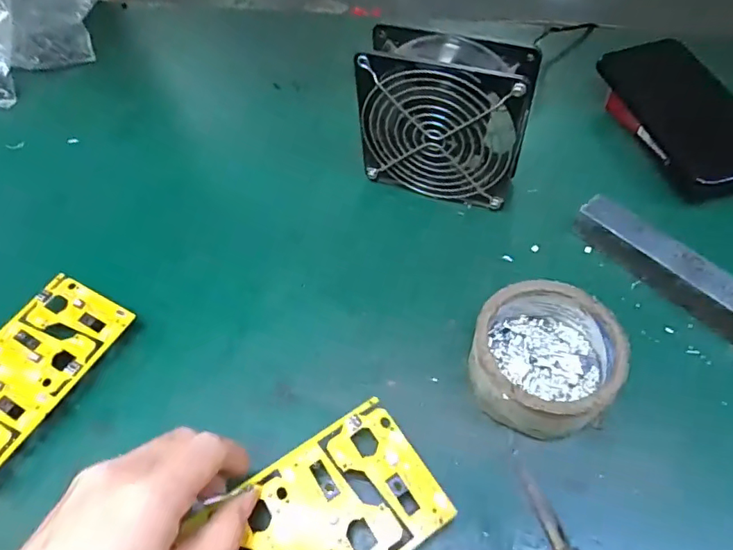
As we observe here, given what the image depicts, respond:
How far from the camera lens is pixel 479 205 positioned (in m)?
0.411

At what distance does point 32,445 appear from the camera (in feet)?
1.067

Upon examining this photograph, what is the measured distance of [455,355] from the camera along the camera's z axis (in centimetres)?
34.1

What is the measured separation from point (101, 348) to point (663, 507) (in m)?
0.357

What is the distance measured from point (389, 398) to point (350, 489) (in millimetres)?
66

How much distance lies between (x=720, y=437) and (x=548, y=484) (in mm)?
107

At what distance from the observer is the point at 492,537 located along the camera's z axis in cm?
28.1

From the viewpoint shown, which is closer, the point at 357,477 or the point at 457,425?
the point at 357,477

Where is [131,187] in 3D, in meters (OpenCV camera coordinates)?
(-0.223, -0.083, 0.482)

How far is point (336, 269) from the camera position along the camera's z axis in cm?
39.3

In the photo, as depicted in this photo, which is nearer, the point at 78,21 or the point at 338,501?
the point at 338,501

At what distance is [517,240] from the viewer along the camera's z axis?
0.391m

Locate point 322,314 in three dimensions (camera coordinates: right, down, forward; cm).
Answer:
(-3.2, 2.9, 37.2)

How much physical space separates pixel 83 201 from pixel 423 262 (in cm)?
32.2

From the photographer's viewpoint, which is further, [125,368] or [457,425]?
[125,368]

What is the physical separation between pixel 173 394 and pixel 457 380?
0.622 ft

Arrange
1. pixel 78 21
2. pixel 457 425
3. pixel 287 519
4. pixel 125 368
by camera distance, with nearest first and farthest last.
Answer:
pixel 287 519
pixel 457 425
pixel 125 368
pixel 78 21

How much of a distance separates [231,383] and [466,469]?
6.42 inches

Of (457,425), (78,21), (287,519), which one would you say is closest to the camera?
(287,519)

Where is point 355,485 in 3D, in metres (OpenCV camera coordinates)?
(-0.006, 0.117, 0.283)

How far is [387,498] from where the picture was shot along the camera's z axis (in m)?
0.278

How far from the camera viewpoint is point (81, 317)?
1.171 ft

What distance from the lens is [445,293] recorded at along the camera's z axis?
0.370 m
